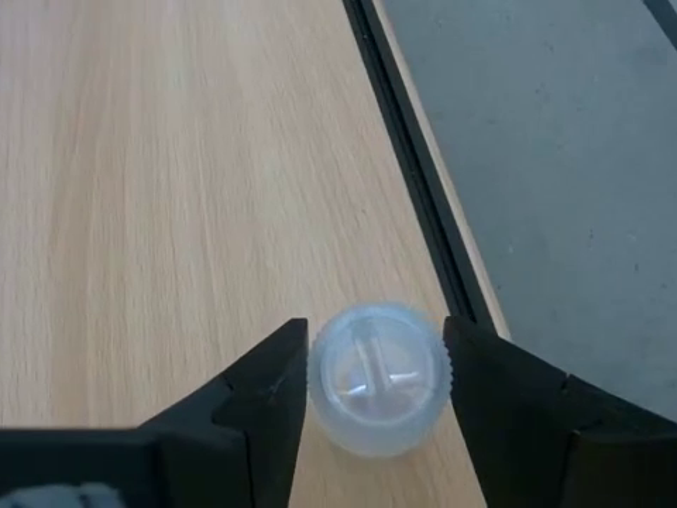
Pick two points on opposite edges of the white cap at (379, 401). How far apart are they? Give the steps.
Physical span ≈ 3.1 cm
Opposite edges: (379, 304), (379, 456)
Span in pixels = 456 - 304 = 152 px
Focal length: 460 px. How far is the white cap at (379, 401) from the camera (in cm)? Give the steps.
Distance from the camera = focal length · physical span / span in pixels = 460 · 3.1 / 152 = 9.4 cm
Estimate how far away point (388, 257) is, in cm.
17.1
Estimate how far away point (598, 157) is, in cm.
109.1
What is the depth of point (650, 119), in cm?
113.1
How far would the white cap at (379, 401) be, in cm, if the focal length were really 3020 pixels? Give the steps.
Distance from the camera = focal length · physical span / span in pixels = 3020 · 3.1 / 152 = 61.6 cm
